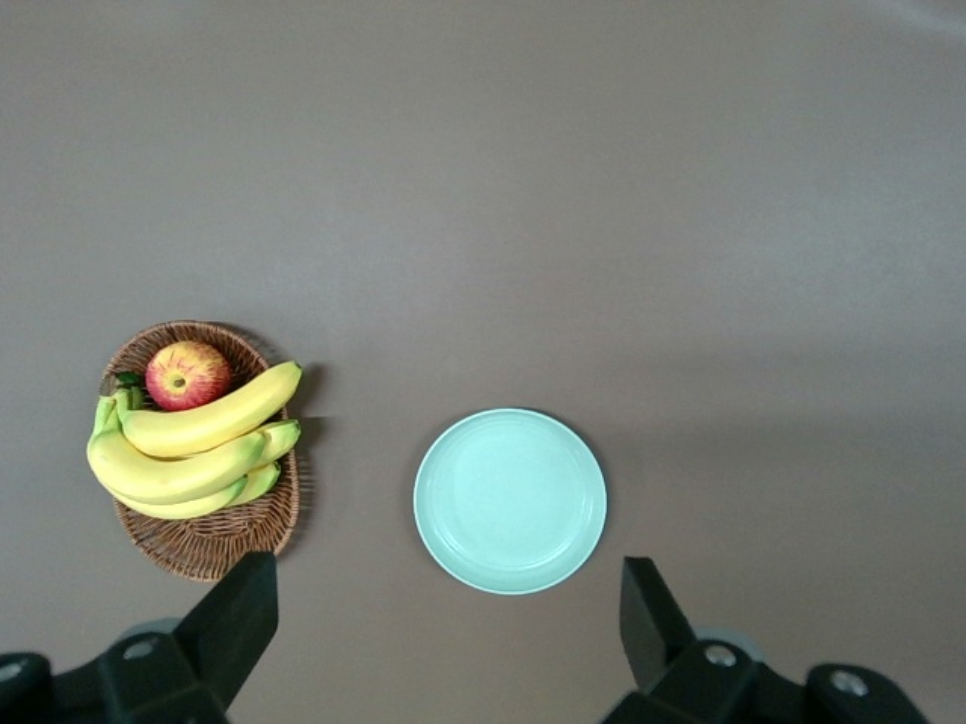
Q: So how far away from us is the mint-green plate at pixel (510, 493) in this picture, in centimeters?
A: Approximately 62.0 cm.
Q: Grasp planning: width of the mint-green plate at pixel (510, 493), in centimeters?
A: Around 19.9 cm across.
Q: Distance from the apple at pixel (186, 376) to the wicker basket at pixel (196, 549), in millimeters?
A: I'd say 208 mm.
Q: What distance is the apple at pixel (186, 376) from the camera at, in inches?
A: Looks like 22.1 in.
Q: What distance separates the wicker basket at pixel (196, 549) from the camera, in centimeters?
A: 63.7 cm.
